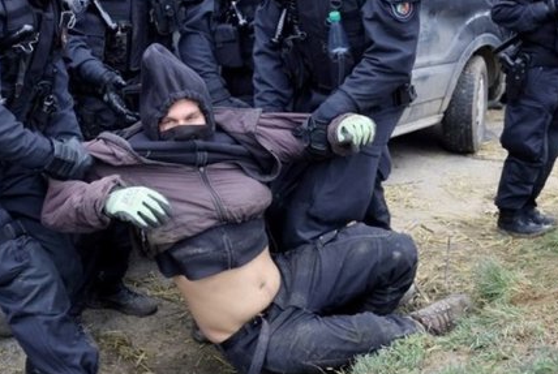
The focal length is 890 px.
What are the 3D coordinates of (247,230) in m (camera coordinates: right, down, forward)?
(-0.11, 0.15, 3.18)

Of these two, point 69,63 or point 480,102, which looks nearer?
point 69,63

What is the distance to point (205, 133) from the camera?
3154 millimetres

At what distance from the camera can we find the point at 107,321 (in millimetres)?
4315

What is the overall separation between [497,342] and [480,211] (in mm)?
2854

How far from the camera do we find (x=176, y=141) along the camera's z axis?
10.3ft

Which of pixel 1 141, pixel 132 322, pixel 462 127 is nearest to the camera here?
pixel 1 141

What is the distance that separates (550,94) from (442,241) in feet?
3.39

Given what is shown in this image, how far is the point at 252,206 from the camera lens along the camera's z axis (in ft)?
10.3

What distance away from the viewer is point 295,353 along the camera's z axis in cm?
314

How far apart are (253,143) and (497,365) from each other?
118cm

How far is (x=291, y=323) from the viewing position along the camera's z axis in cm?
319

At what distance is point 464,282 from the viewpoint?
4.35 meters

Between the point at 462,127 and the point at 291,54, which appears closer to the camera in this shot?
the point at 291,54

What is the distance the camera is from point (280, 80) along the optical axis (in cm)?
399

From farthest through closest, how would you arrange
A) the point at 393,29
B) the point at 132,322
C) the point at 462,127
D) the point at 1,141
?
the point at 462,127 → the point at 132,322 → the point at 393,29 → the point at 1,141

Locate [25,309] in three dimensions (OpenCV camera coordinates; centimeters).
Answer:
(-86, 42, 302)

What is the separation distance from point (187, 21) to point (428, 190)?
8.54 ft

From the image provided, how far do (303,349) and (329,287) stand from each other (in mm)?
312

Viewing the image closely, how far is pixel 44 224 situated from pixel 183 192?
1.77ft

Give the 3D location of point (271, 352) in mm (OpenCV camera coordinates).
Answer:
(-25, 578, 3131)

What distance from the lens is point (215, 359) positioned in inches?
154

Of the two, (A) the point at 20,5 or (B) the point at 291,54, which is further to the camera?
(B) the point at 291,54
